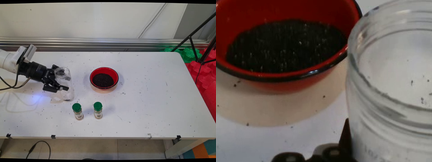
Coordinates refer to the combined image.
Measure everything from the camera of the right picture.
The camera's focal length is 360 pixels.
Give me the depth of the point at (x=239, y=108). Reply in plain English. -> It's about 357 mm away.
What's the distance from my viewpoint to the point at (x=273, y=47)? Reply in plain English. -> The depth is 383 mm.
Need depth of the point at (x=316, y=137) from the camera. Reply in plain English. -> About 331 mm.
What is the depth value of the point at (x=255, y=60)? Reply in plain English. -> Roughly 368 mm from the viewpoint.
